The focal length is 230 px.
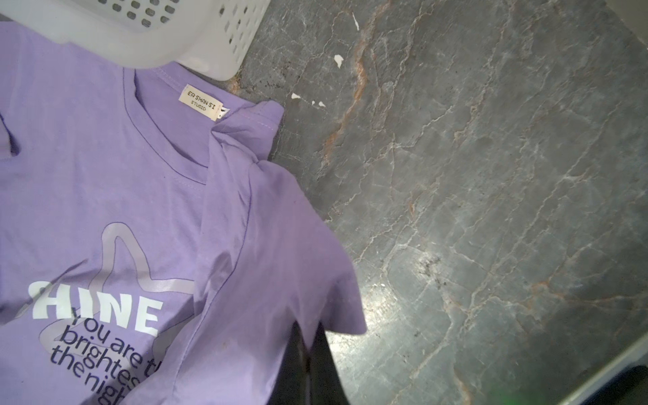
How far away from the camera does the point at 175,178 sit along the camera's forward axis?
8.48 inches

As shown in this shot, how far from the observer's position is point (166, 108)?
0.217 m

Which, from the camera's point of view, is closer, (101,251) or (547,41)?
(547,41)

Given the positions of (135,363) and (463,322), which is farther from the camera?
(135,363)

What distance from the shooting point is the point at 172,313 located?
0.216 metres

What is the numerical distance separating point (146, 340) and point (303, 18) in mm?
317

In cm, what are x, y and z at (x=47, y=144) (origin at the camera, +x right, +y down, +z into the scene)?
(-26.1, -5.5, 22.5)

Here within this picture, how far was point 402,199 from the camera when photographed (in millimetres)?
195

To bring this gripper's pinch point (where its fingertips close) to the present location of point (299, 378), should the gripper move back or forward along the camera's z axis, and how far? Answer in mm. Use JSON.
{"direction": "back", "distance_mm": 29}

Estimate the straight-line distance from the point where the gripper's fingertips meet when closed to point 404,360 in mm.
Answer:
153

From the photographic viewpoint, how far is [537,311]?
0.618 feet

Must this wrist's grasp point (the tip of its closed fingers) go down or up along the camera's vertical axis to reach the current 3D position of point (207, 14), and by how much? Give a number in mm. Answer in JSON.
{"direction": "up", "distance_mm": 129}

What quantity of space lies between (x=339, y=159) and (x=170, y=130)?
0.532ft

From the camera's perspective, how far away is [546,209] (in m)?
0.187

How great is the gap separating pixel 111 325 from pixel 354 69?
328mm

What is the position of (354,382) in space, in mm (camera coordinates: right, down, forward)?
(12, 47, 63)

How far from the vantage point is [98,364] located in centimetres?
23.1

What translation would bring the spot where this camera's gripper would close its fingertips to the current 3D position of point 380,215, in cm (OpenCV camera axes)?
(6.1, -4.0, 10.2)

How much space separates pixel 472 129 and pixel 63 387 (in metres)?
0.461

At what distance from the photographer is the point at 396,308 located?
197 millimetres

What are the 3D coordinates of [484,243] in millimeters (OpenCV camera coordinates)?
(147, 32, 191)

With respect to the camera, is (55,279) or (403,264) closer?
(403,264)

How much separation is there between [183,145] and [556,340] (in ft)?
1.183

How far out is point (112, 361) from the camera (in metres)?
0.228

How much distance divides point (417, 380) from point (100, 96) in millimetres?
380
